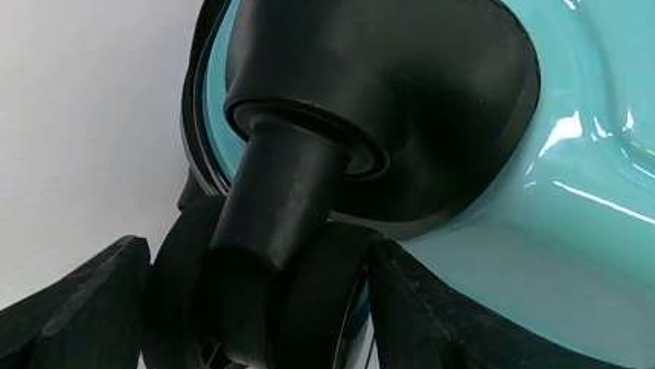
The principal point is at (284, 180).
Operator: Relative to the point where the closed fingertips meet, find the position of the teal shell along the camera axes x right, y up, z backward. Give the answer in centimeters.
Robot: (8.1, 0.3, 1.6)
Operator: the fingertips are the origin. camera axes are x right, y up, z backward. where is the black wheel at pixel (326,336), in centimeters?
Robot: (1.5, -1.7, 2.0)
